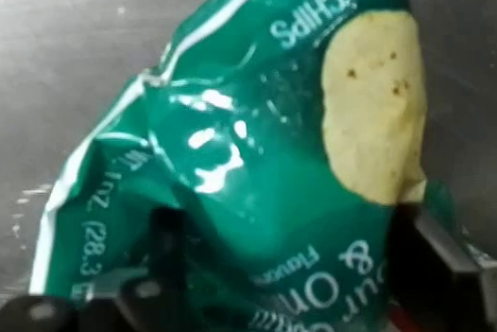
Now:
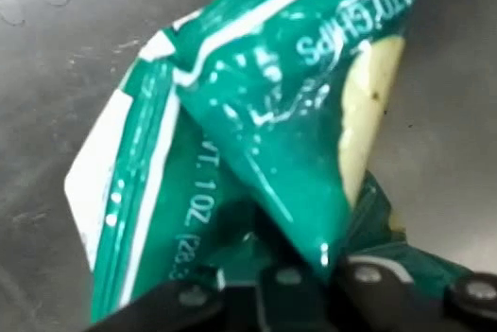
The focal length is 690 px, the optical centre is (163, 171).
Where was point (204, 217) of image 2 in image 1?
moved
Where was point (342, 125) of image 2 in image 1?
moved
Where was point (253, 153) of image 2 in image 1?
moved
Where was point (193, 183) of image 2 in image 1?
moved
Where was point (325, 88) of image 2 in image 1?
moved
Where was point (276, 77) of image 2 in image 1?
moved
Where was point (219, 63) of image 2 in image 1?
moved
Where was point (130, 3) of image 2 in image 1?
[40, 126]
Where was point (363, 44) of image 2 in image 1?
moved
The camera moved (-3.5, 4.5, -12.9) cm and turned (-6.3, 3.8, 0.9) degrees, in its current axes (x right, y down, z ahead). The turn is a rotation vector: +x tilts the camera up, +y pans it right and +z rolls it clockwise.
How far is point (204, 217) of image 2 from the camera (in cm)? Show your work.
Match in image 1: it moved, so can't triangulate
Estimated depth ≈ 13.6 cm
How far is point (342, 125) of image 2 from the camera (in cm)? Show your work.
Match in image 1: it moved, so can't triangulate
Estimated depth ≈ 12.2 cm
